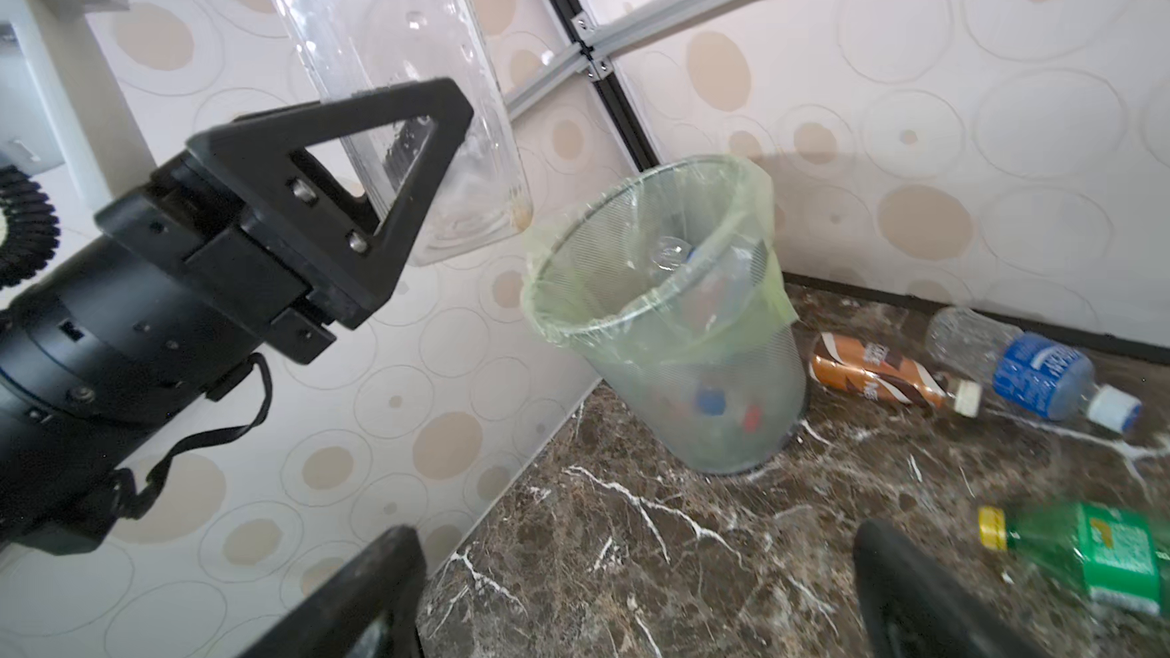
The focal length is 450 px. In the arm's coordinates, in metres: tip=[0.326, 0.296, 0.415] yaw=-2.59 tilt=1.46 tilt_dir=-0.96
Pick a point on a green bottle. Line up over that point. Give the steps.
Green bottle: pixel (1139, 559)
Where the gripper would land: below the image
Error right in the image ≈ 0.201 m
Error up in the image ≈ 0.098 m
Image right, in the arm's axes = (cos(yaw), sin(yaw)) = (cos(-2.59), sin(-2.59)) = (-0.852, -0.524)
Image up, in the arm's axes = (-sin(yaw), cos(yaw)) = (0.524, -0.852)
Move = error right * image right + error up * image up = 0.201 * (-0.852, -0.524) + 0.098 * (0.524, -0.852) = (-0.120, -0.189) m
Target = tip + move = (0.326, 0.296) + (-0.120, -0.189) = (0.206, 0.107) m
Distance to move = sqrt((-0.120)^2 + (-0.189)^2) = 0.224 m
Lined up to begin with (within 0.02 m)? 0.224 >= 0.02, so no
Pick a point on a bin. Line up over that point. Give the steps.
Bin: pixel (691, 394)
Where the gripper would land: below the image
Error right in the image ≈ -0.059 m
Error up in the image ≈ 0.268 m
Image right, in the arm's axes = (cos(yaw), sin(yaw)) = (cos(-2.59), sin(-2.59)) = (-0.852, -0.524)
Image up, in the arm's axes = (-sin(yaw), cos(yaw)) = (0.524, -0.852)
Move = error right * image right + error up * image up = -0.059 * (-0.852, -0.524) + 0.268 * (0.524, -0.852) = (0.191, -0.197) m
Target = tip + move = (0.326, 0.296) + (0.191, -0.197) = (0.517, 0.099) m
Distance to move = sqrt(0.191^2 + (-0.197)^2) = 0.274 m
Lined up to begin with (within 0.02 m)? 0.274 >= 0.02, so no
